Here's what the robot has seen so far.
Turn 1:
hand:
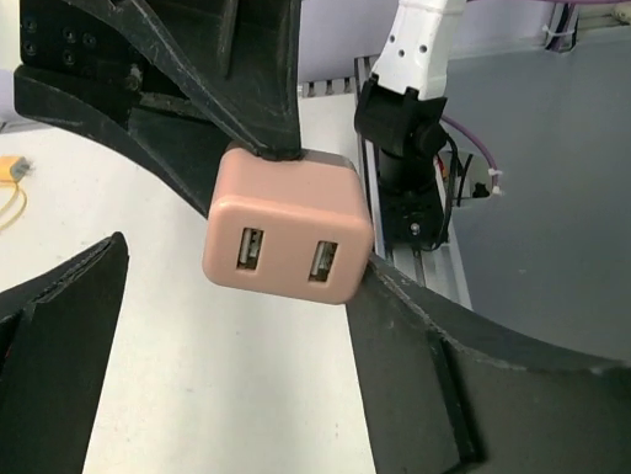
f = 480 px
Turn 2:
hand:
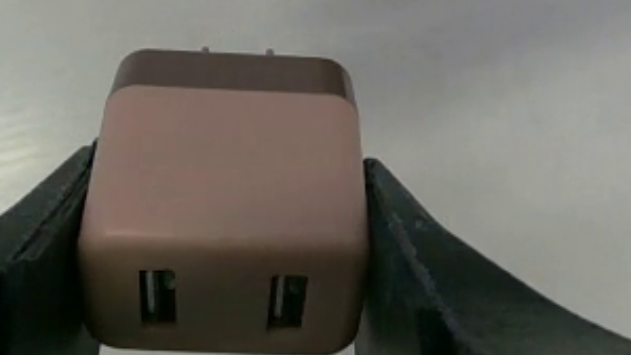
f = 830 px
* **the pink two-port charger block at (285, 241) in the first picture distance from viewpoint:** 119 mm
